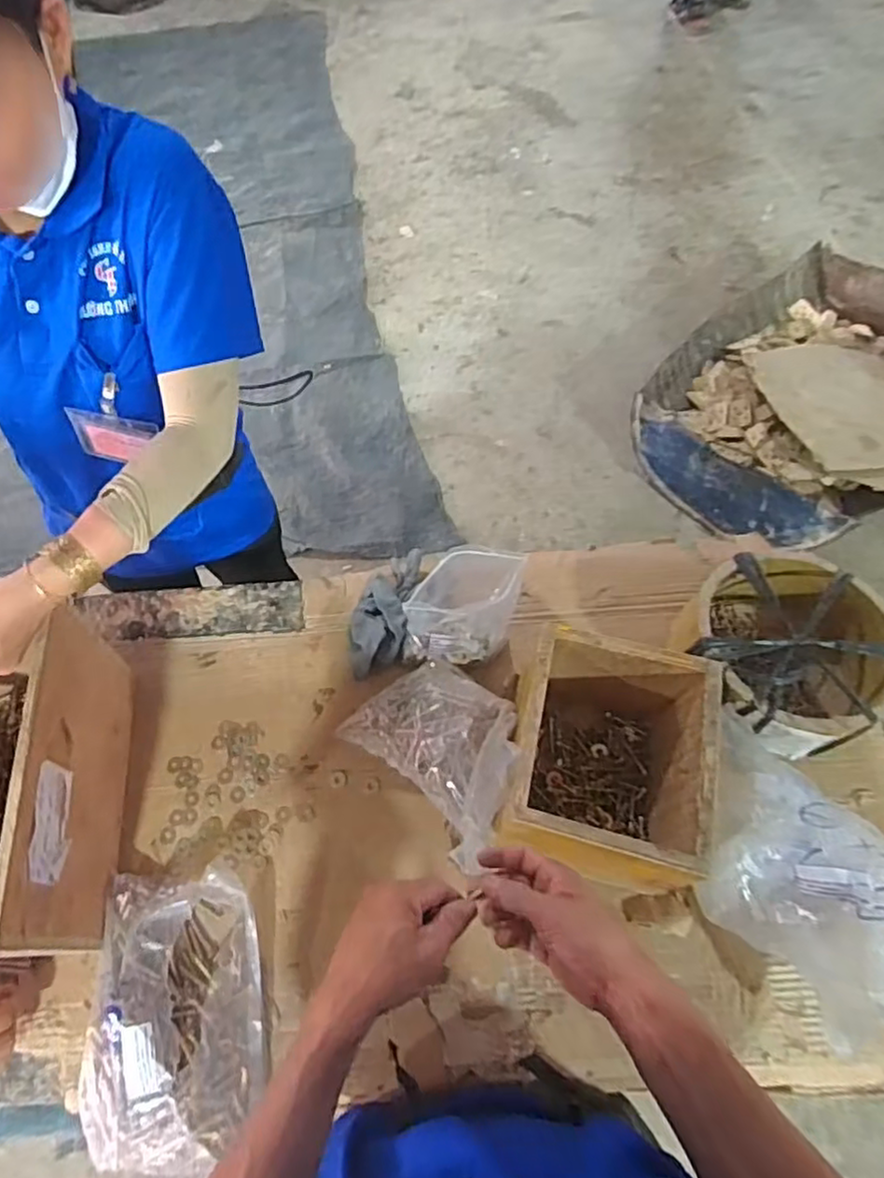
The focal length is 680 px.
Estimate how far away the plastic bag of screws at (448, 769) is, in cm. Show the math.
Opposite edges: (344, 723), (479, 873)
True span ≈ 21.6 cm
Span in the image = √((479 - 344)² + (873 - 723)²) = 202 px
Depth = focal length · true span / span in the image = 680 · 21.6 / 202 = 72.7 cm
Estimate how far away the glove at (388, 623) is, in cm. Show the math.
Opposite edges: (393, 559), (368, 676)
True span ≈ 15.5 cm
Span in the image = √((393 - 368)² + (676 - 559)²) = 120 px
Depth = focal length · true span / span in the image = 680 · 15.5 / 120 = 87.8 cm
